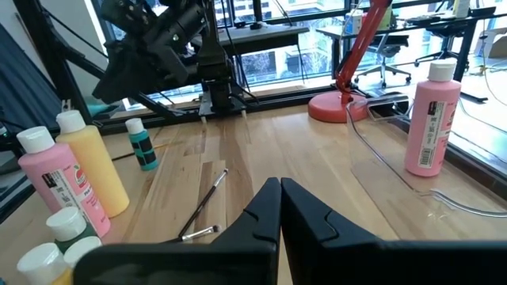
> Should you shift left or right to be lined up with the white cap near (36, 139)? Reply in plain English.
The lateral correction needed for the white cap near (36, 139) is to the left.
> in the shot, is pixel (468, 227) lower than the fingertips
Yes.
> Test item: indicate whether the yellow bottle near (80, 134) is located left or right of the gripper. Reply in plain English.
The side of the gripper that the yellow bottle near (80, 134) is on is the left.
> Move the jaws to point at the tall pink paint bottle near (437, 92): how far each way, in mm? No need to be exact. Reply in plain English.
For the TCP to aim directly at the tall pink paint bottle near (437, 92), the required in-plane correction is 217 millimeters to the right and 2 millimeters up.
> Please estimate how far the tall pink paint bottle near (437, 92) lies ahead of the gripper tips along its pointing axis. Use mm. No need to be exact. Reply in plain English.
The fingertips would come level with the tall pink paint bottle near (437, 92) after a forward move of 231 millimeters.
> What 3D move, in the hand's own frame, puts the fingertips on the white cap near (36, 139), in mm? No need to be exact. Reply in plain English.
In the end effector's own frame, reaching the white cap near (36, 139) takes a move of 258 millimeters to the left, 40 millimeters down and 169 millimeters forward.
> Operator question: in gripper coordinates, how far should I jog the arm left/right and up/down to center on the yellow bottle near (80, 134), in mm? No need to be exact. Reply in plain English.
To center the yellow bottle near (80, 134) on the tool axis, the gripper moves 243 millimeters to the left and 51 millimeters down.
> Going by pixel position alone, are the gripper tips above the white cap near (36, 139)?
No.
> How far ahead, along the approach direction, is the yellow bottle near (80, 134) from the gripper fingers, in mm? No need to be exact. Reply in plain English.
Only counting the approach direction, the yellow bottle near (80, 134) is forward of the fingertip plane by 218 millimeters.
